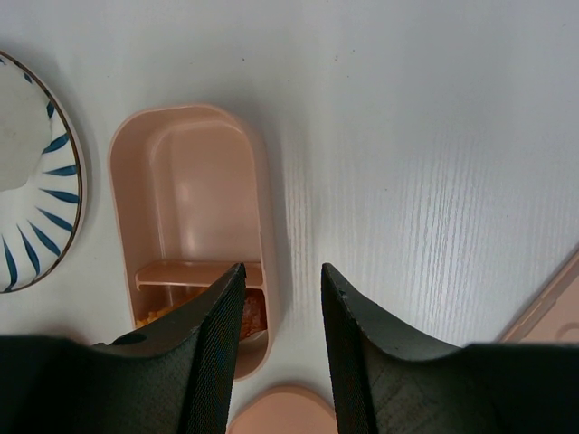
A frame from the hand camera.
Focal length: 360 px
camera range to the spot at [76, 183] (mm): 279
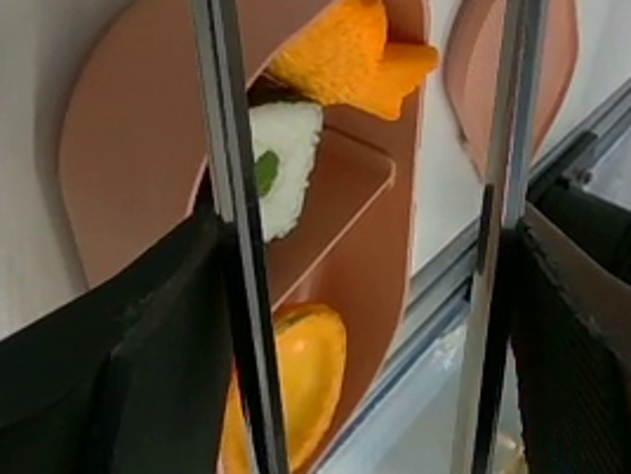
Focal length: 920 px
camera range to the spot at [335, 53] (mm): 235
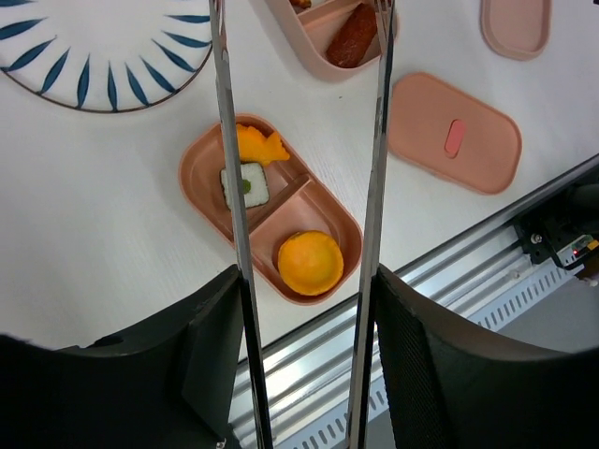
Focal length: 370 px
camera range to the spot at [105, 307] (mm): 333
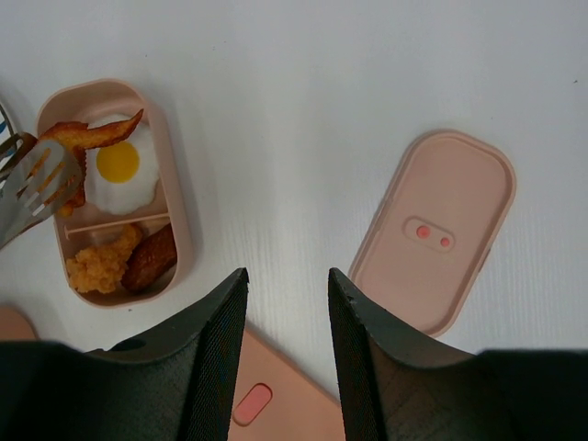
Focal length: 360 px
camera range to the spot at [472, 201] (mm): 318
